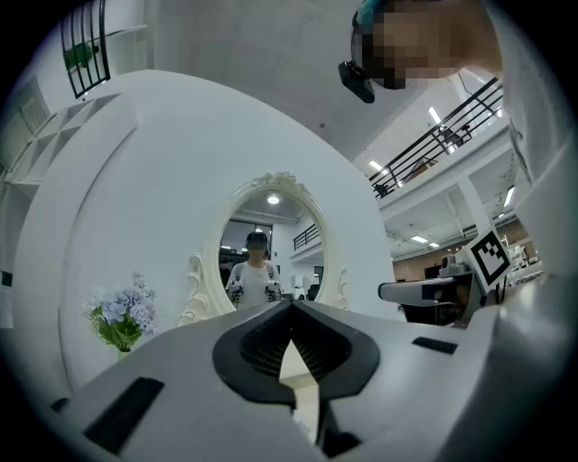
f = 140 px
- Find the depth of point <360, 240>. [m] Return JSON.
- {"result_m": 0.772}
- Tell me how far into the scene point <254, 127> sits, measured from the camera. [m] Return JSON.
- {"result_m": 0.698}
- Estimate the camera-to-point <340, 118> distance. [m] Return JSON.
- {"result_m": 3.103}
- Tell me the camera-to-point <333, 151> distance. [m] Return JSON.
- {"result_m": 1.026}
